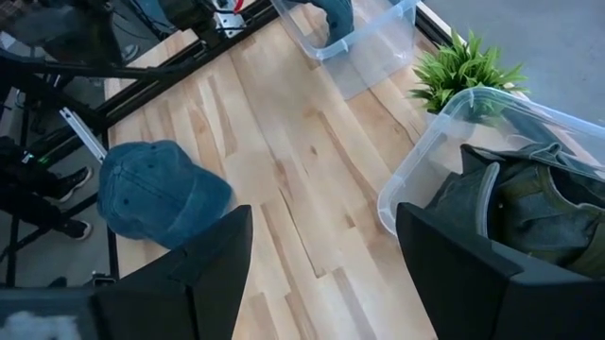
Could you estimate how far the spot at pixel x=374, y=254 is from the camera? (in cm) A rough figure will do.
=> 45 cm
Could you estimate how far the spot at pixel x=508, y=253 is from the camera? (in cm) A rough figure will do.
=> 7 cm
Could you estimate how far the spot at pixel x=519, y=25 is from the camera? (in cm) A rough figure will do.
=> 145 cm
Could you estimate how far the spot at pixel x=514, y=222 is from the camera? (in cm) A rough figure will do.
=> 30 cm
